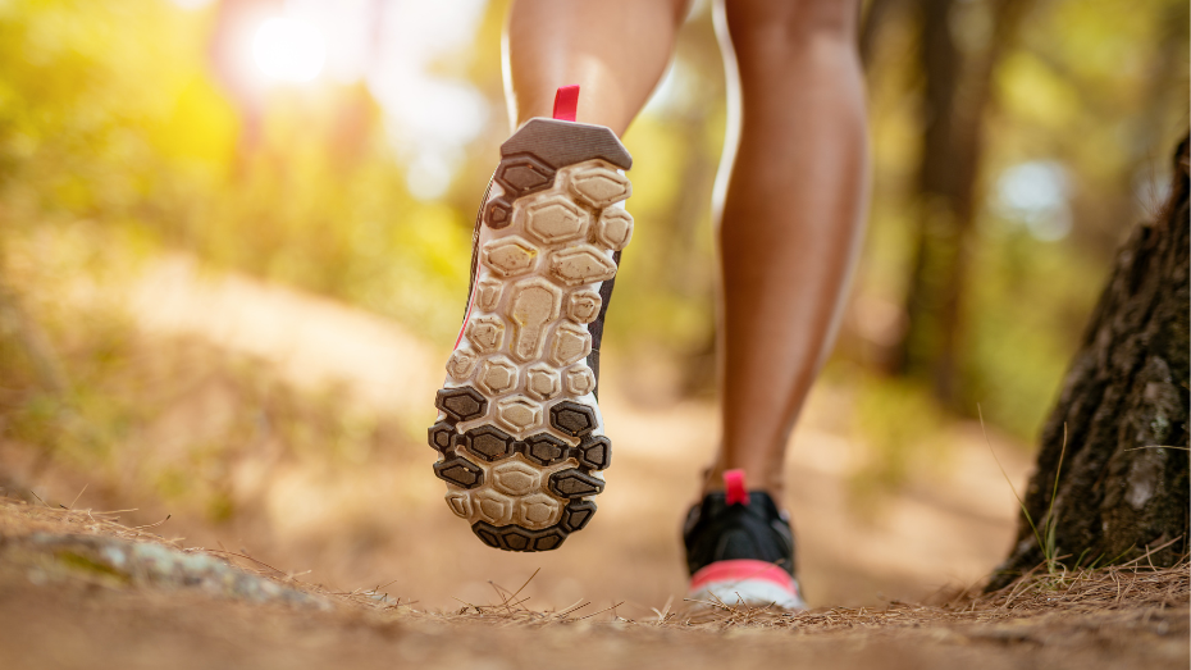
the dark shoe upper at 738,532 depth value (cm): 57.0
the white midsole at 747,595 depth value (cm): 53.4
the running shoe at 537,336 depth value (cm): 45.8
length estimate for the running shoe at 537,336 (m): 0.254
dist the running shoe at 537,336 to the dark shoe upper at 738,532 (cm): 21.7
